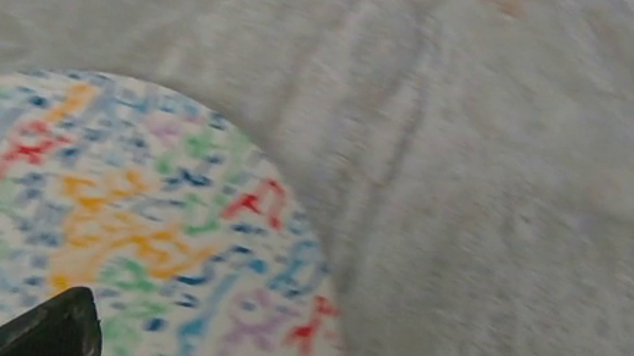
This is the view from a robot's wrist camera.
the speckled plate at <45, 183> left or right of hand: left
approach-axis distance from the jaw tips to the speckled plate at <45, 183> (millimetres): 111
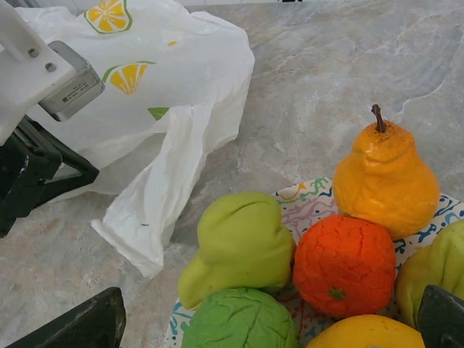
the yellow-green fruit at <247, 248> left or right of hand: left
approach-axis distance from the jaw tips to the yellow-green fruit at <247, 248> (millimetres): 78
